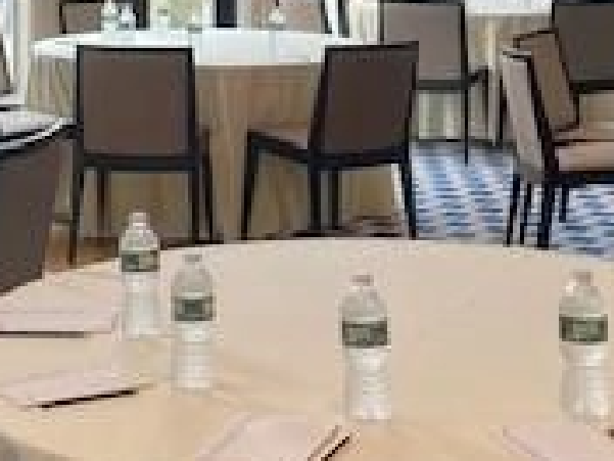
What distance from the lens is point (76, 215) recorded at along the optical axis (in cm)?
802

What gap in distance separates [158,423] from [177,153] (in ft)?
16.3

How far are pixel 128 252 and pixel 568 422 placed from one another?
91 centimetres

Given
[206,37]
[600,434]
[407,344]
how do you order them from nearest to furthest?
[600,434]
[407,344]
[206,37]

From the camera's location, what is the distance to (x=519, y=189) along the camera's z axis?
8190 millimetres

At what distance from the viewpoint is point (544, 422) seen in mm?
2782

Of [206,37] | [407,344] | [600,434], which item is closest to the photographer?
[600,434]

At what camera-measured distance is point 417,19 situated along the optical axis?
1068 cm

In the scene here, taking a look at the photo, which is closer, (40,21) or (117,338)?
(117,338)

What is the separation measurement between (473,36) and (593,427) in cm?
840

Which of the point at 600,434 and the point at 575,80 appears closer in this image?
the point at 600,434

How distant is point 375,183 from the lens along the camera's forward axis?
8.96 meters

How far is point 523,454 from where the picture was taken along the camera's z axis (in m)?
2.64

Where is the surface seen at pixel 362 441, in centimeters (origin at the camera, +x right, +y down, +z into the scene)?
(8, 30, 271)

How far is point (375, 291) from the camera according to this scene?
3.30 metres

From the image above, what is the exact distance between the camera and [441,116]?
11.5 m

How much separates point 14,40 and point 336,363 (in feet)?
24.9

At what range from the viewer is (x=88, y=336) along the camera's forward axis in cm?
329

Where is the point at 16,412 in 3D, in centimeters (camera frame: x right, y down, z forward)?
(-44, 28, 286)

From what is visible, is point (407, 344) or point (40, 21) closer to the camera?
point (407, 344)

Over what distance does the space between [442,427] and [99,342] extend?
735 millimetres

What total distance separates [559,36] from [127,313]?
6.41 m

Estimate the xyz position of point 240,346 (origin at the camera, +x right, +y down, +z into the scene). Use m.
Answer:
(-0.11, 0.20, 3.22)
